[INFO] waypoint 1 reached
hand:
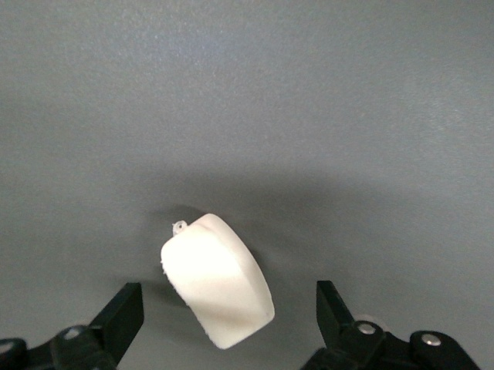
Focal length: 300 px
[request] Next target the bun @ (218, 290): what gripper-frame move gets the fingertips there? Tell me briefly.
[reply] Move 0.004 m left, 0.019 m up and 0.029 m back.
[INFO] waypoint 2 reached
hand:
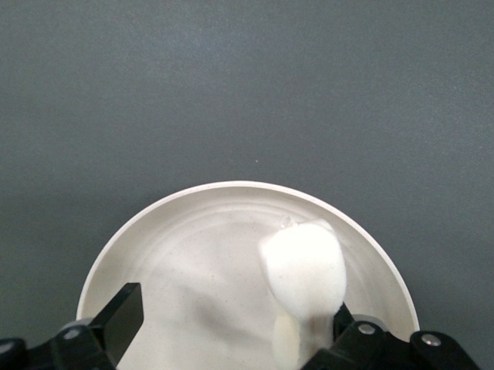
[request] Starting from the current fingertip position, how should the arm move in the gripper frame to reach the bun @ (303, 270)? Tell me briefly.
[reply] The move is 0.036 m right, 0.026 m up and 0.024 m back.
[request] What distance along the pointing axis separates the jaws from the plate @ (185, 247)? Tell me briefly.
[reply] Around 0.028 m forward.
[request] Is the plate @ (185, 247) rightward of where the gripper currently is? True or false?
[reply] False.
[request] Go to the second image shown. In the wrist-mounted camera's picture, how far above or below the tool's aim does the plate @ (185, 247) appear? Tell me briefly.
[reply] You need 0.022 m up.
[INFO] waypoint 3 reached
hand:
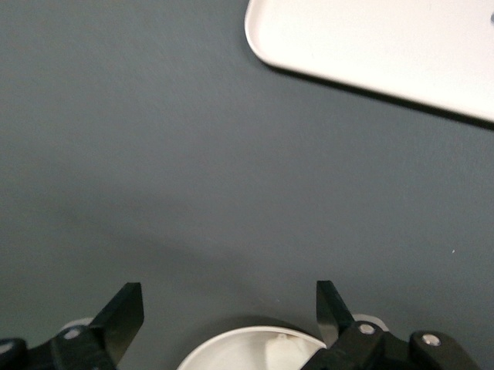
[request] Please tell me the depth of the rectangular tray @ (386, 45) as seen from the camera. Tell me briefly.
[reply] 0.245 m from the camera.
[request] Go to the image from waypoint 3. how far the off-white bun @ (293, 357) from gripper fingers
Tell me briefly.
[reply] The fingertips are 0.147 m from the off-white bun @ (293, 357).
